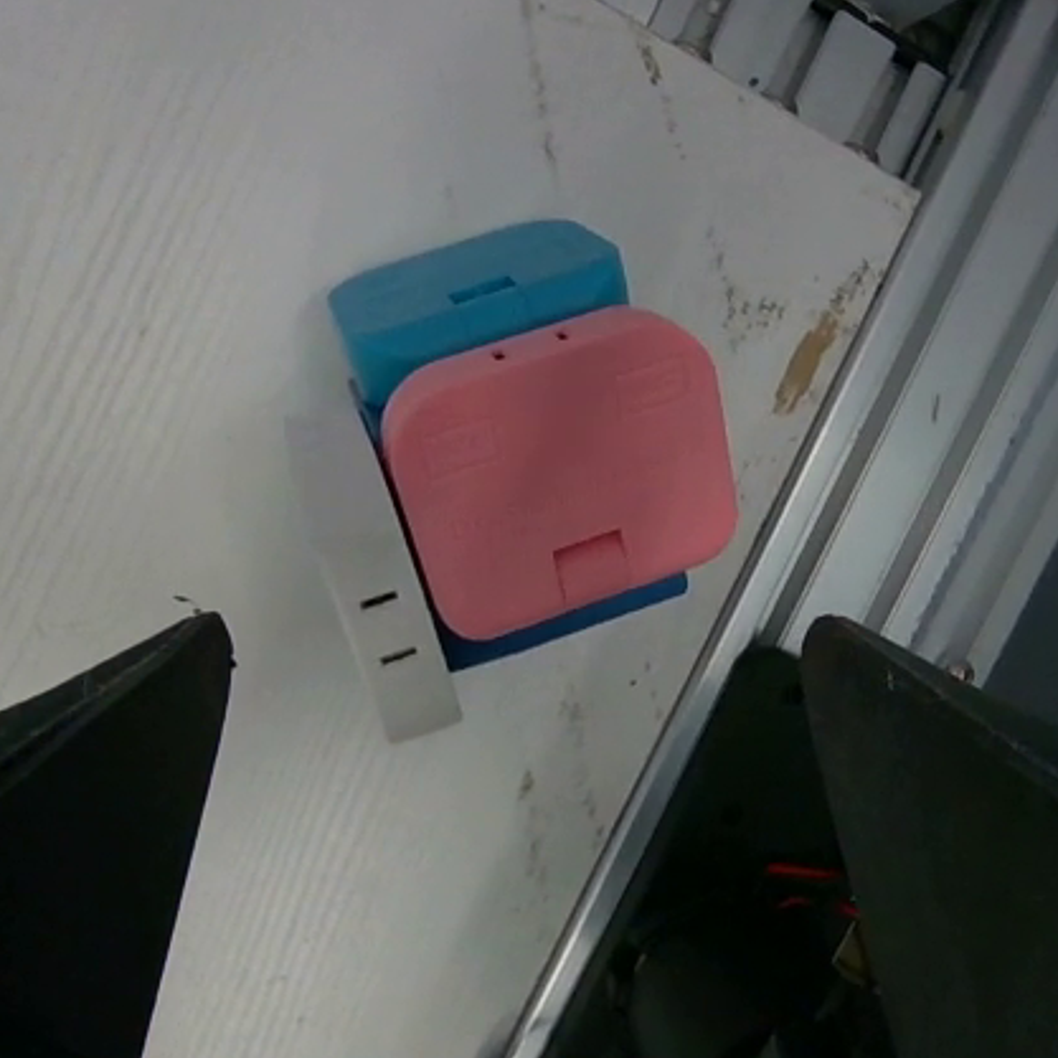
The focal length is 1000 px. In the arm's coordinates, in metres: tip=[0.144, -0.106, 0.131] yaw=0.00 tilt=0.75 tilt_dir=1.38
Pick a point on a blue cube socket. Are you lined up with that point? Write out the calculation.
Blue cube socket: at (485, 290)
Going straight down, the gripper lands at: (479, 585)
Error right in the picture ≈ 0.006 m
Error up in the picture ≈ 0.059 m
Picture right, in the arm's axes = (cos(yaw), sin(yaw)) = (cos(0.00), sin(0.00)) = (1.000, 0.000)
Picture up, in the arm's axes = (-sin(yaw), cos(yaw)) = (0.000, 1.000)
Move = error right * picture right + error up * picture up = 0.006 * (1.000, 0.000) + 0.059 * (0.000, 1.000) = (0.006, 0.059) m
New position = tip + move = (0.144, -0.106) + (0.006, 0.059) = (0.150, -0.047) m
Length of the move = sqrt(0.006^2 + 0.059^2) = 0.059 m
Lined up (within 0.02 m)? 0.059 >= 0.02, so no
